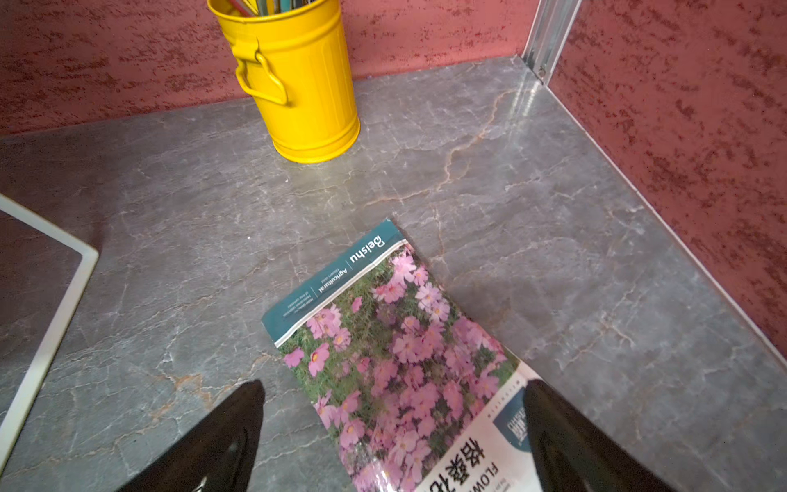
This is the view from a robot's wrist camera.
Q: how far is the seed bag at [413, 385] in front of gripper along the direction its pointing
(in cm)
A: 5 centimetres
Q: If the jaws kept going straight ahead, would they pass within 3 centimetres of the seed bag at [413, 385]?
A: no
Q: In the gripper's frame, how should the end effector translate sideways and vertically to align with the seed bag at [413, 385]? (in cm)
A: right: 1 centimetre, down: 5 centimetres
